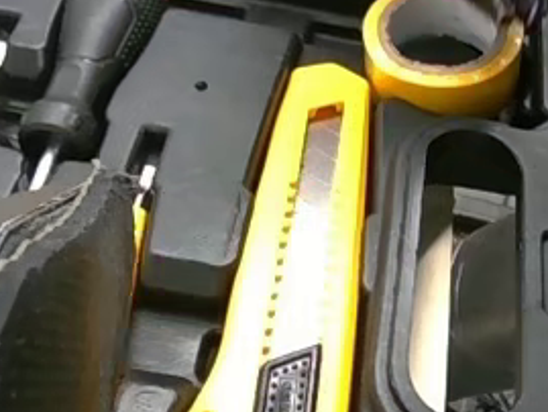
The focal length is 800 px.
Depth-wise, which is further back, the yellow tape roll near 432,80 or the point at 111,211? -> yellow tape roll near 432,80
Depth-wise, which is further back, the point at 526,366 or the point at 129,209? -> point at 526,366
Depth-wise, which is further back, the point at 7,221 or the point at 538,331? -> point at 538,331
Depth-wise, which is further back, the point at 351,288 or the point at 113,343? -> point at 351,288
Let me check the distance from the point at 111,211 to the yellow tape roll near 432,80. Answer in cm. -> 15
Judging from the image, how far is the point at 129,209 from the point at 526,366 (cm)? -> 11
